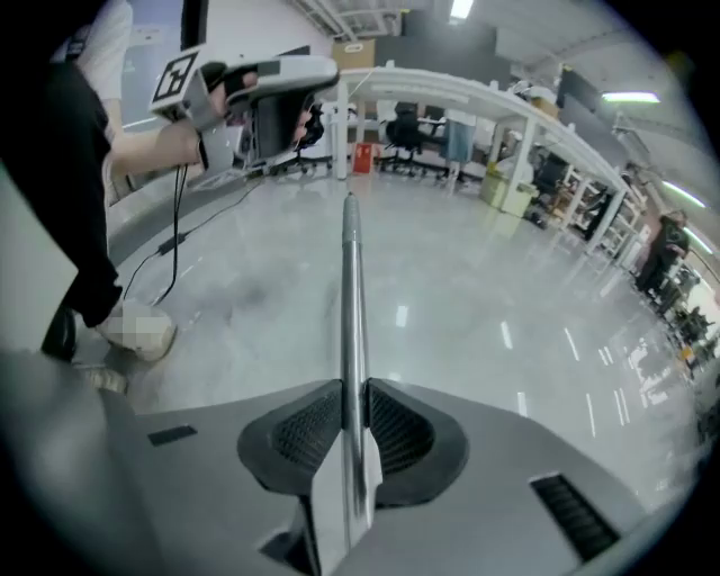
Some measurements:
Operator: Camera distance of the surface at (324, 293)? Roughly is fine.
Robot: Roughly 13in
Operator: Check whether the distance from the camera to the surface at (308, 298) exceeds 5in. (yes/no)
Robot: Yes
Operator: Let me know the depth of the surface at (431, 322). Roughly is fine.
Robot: Roughly 11in
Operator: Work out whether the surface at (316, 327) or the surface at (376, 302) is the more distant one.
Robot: The surface at (376, 302)
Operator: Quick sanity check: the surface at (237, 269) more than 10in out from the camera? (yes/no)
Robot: Yes
